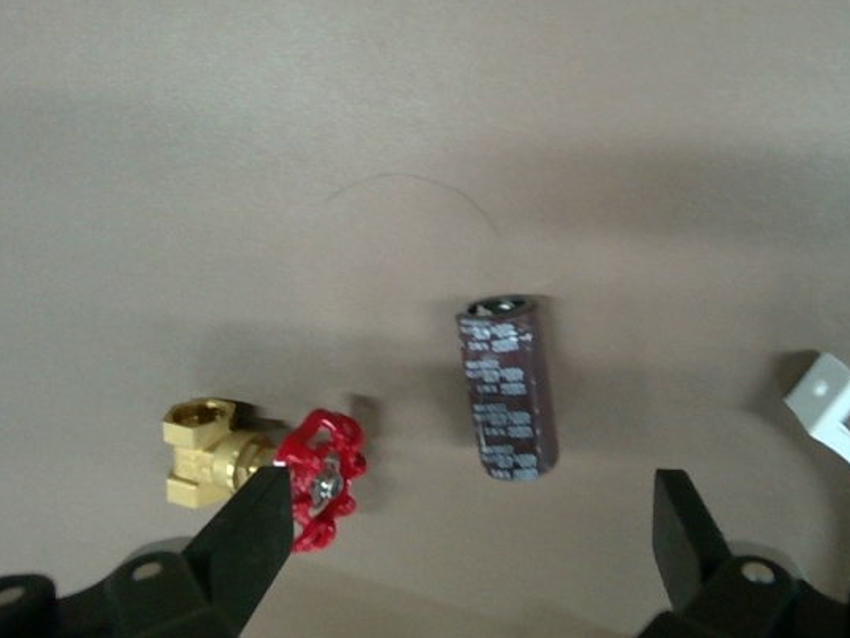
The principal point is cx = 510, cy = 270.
<question>Determine the 3D coordinates of the dark brown electrolytic capacitor in the camera frame, defined as x right, y down, z forward, and express them in cm.</question>
<answer>(-0.5, 1.9, 20.8)</answer>
<question>what's the x/y/z offset of the white curved hook from the fingertips in cm? camera axes: x right, y down, z forward</question>
<answer>(12.3, -2.0, 5.0)</answer>
